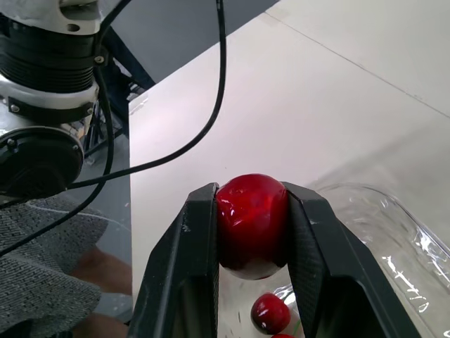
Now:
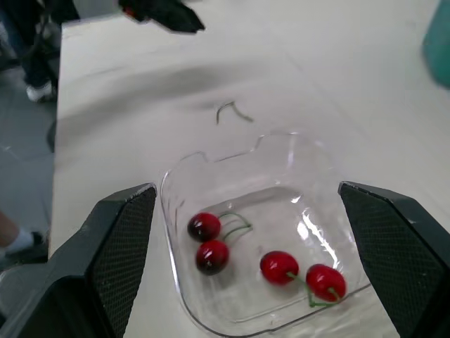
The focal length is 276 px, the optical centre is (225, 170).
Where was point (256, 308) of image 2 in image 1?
out of view
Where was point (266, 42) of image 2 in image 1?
[315, 52]
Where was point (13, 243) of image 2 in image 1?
hidden
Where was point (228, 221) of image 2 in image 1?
hidden
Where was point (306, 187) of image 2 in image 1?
[399, 239]
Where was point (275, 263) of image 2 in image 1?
out of view
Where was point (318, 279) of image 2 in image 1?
out of view
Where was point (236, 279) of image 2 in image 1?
out of view
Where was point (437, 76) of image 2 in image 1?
out of view
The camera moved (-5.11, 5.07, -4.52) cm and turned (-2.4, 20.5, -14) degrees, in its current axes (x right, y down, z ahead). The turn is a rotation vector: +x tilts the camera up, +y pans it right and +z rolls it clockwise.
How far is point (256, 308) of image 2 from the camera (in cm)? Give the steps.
In image 1: out of view, so can't triangulate
Estimated depth ≈ 23.1 cm
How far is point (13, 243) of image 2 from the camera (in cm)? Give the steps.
In image 1: hidden, so can't triangulate
Estimated depth ≈ 101.9 cm
